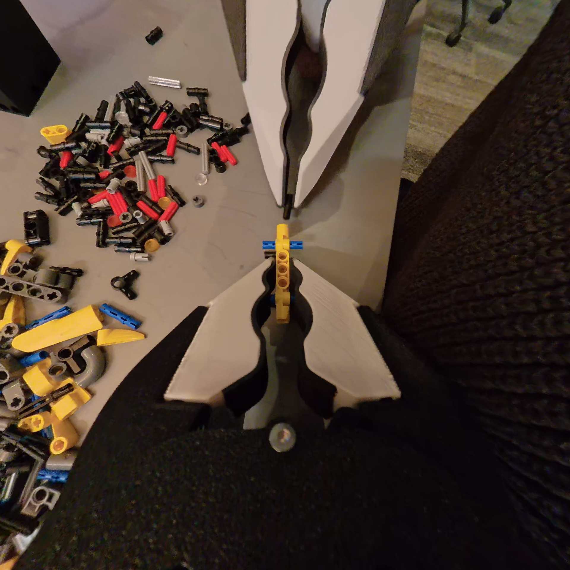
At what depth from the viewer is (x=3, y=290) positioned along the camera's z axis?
12.5 cm

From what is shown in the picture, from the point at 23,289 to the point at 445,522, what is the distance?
0.192m

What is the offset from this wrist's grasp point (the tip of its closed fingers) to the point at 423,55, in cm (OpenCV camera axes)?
(74.9, -122.4, 113.8)

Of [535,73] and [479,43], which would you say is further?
[479,43]

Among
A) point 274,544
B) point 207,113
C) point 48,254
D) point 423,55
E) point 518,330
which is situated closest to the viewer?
point 274,544

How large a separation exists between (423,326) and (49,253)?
21.1 cm

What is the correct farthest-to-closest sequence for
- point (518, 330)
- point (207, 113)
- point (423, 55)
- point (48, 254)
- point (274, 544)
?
point (423, 55), point (207, 113), point (48, 254), point (518, 330), point (274, 544)

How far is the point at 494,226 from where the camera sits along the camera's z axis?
0.277ft

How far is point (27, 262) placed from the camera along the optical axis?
0.136 metres

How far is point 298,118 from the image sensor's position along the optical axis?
19.1 centimetres

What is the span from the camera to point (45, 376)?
12.3 centimetres

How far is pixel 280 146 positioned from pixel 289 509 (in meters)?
0.146

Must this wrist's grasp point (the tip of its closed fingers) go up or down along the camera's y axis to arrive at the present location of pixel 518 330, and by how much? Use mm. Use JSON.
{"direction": "down", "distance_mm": 27}

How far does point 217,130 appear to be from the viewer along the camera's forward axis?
0.179 m

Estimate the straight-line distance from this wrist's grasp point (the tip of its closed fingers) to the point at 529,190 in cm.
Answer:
11.0

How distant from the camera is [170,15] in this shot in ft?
0.668

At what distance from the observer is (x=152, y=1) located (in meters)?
0.205

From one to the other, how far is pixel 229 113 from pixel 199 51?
2.63 inches

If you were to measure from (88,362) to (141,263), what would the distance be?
2.39 inches

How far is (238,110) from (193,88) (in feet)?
0.115

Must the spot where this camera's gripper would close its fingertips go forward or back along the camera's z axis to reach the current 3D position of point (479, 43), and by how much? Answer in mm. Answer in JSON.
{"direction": "forward", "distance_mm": 1212}

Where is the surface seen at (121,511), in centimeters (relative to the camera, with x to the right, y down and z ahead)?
(-2.8, 4.0, 4.2)

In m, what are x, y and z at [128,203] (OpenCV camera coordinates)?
(-0.101, -0.052, 0.154)

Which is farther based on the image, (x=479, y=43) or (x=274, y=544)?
(x=479, y=43)

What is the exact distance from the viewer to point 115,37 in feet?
0.628

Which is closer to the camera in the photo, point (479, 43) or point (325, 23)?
point (325, 23)

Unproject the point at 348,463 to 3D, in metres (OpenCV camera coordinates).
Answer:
(0.013, 0.036, 0.048)
